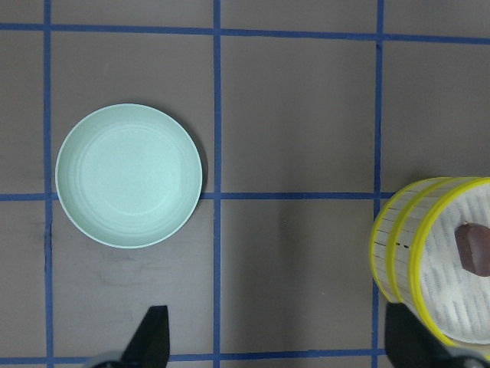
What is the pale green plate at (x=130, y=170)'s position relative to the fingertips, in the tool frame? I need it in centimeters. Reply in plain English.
Roughly 18.2cm to the left, 4.1cm up and 36.2cm forward.
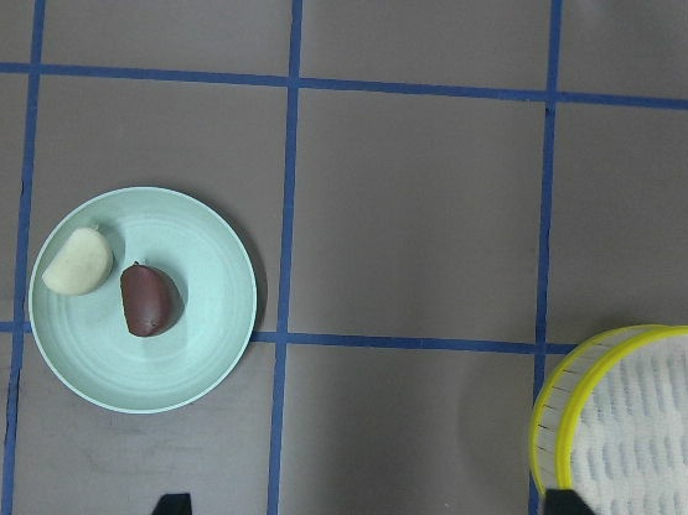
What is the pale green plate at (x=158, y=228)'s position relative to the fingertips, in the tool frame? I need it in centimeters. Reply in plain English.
Roughly 16.3cm to the left, 8.3cm up and 38.4cm forward.
